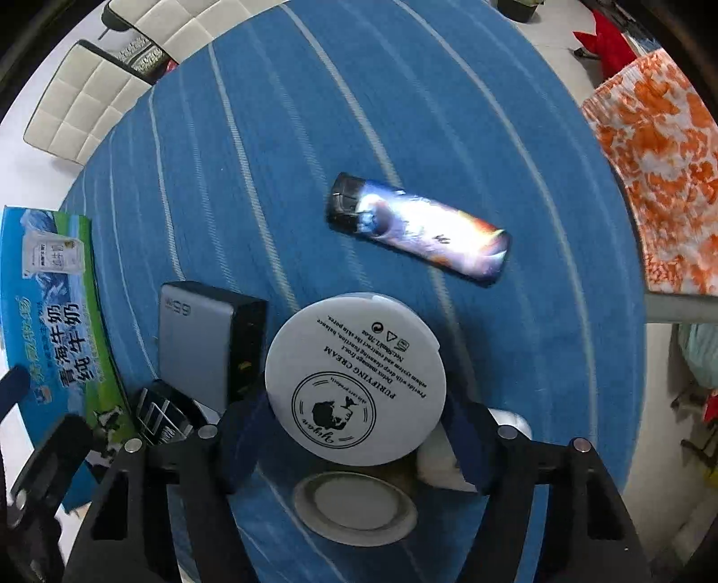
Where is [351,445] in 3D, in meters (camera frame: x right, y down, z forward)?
(-0.002, 0.052, 0.093)

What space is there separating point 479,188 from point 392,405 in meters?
0.098

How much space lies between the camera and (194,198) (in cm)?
13.6

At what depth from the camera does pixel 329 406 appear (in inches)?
3.65

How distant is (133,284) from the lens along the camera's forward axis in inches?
6.03

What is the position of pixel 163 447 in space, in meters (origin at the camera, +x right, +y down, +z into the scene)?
(-0.062, 0.046, 0.063)

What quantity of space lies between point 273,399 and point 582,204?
16.8cm

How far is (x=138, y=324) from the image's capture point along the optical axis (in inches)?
6.11

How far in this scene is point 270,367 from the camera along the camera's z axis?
0.096 meters

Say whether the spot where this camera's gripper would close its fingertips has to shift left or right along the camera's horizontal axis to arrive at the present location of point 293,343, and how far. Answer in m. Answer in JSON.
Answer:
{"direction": "left", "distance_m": 0.023}

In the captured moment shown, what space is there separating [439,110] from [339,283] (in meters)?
0.100

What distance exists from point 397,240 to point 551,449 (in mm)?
98

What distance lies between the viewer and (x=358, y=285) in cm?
12.3

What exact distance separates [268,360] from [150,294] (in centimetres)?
12.3

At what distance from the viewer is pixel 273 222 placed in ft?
0.419

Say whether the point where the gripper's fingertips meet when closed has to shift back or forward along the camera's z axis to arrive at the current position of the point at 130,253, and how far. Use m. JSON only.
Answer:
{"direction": "forward", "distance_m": 0.023}

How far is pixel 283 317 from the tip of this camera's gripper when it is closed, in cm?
4.7

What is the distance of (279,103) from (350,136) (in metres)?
0.051

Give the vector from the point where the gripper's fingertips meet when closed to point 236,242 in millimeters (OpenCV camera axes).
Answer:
(-63, -69, 3)

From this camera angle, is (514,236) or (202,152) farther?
(202,152)

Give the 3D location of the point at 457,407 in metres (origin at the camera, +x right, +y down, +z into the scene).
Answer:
(0.035, 0.036, 0.086)

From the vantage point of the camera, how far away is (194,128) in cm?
13.3

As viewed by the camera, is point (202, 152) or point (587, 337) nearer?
point (587, 337)

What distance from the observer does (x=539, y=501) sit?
0.113m
